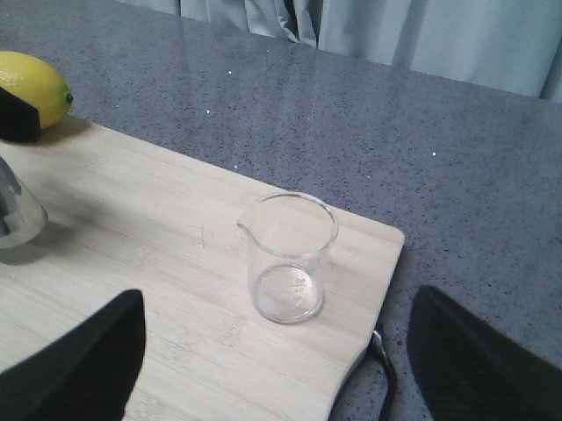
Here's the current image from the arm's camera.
What two moves in the plane normal to the approach direction would put the TCP in line with the lemon at (28,78)?
193 mm left, 42 mm up
quick check: the wooden cutting board at (143,215) left or right of the tool tip
left
